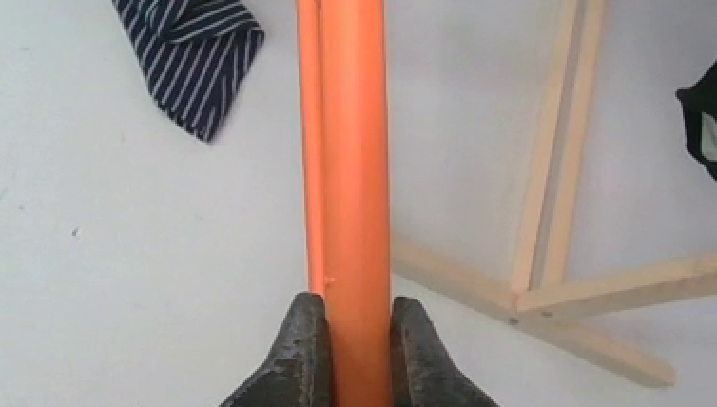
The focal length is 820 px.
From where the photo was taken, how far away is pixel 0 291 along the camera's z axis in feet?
1.23

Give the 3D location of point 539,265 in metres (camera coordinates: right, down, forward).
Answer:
(0.117, 0.040, 0.528)

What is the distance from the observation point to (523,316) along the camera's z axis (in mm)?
495

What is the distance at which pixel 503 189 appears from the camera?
0.54m

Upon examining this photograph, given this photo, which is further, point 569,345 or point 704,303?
point 704,303

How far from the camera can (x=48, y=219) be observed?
0.39 m

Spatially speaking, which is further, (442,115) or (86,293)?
(442,115)

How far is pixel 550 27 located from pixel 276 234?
10.93 inches

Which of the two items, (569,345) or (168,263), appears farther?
(569,345)

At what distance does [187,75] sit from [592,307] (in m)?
0.26

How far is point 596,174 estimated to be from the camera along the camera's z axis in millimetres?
584

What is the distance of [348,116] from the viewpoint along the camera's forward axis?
118 mm

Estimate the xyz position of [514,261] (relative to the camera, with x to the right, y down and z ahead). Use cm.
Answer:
(10.0, 3.7, 52.6)

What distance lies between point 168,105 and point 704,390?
427 millimetres

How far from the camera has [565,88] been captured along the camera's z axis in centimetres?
58.0

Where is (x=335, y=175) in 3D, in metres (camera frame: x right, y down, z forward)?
(-0.003, -0.004, 0.118)

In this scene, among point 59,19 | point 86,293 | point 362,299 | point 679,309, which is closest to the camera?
point 362,299

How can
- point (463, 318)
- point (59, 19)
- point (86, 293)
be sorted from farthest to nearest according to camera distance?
point (463, 318)
point (59, 19)
point (86, 293)

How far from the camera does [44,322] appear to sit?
1.252ft

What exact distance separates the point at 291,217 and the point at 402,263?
0.07 metres

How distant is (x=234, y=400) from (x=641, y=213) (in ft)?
1.80

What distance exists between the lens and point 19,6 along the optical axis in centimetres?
41.1

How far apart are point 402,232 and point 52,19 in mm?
224
